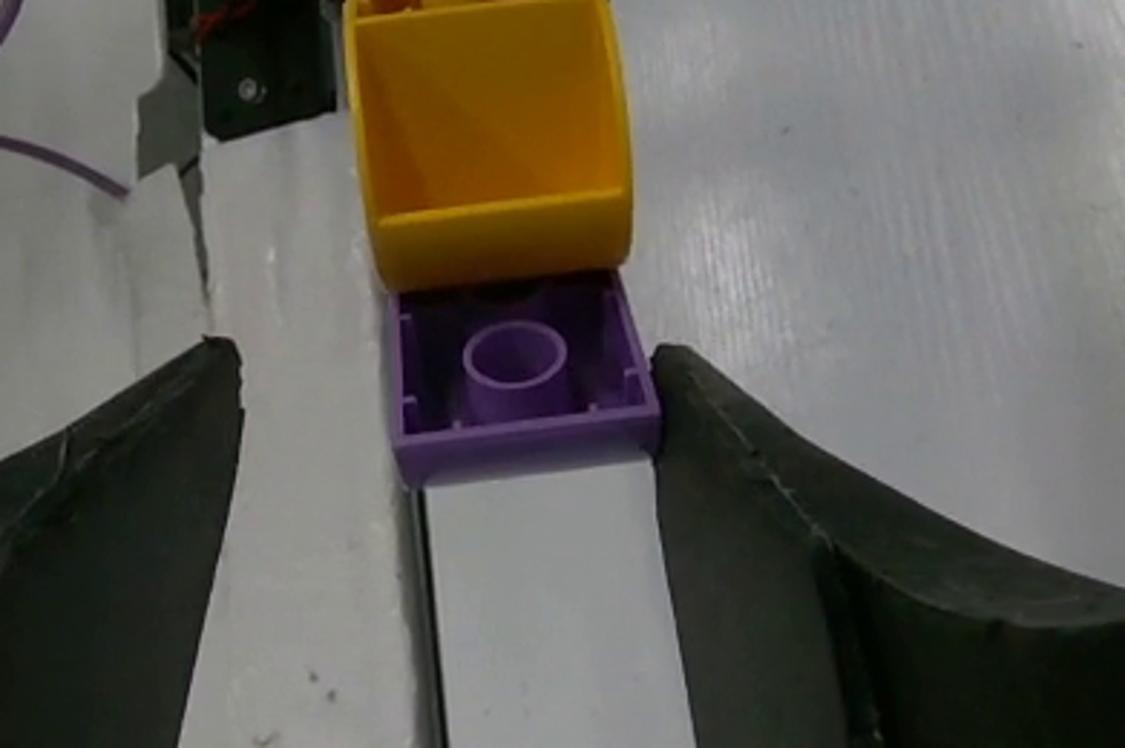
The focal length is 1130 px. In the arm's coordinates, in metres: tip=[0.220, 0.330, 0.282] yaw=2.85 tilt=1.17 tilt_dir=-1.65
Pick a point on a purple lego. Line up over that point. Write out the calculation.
Purple lego: at (519, 378)
Spot straight below the gripper: (439, 367)
Gap right in the picture ≈ 0.012 m
Gap up in the picture ≈ -0.003 m
Picture right, in the arm's axes = (cos(yaw), sin(yaw)) = (cos(2.85), sin(2.85)) = (-0.958, 0.287)
Picture up, in the arm's axes = (-sin(yaw), cos(yaw)) = (-0.287, -0.958)
Move = gap right × picture right + gap up × picture up = 0.012 × (-0.958, 0.287) + (-0.003) × (-0.287, -0.958) = (-0.011, 0.006) m
Goal = tip + move = (0.220, 0.330) + (-0.011, 0.006) = (0.209, 0.336) m
Length of the move = √((-0.011)² + 0.006²) = 0.013 m
Lined up before moving (within 0.02 m)? 0.013 < 0.02, so yes
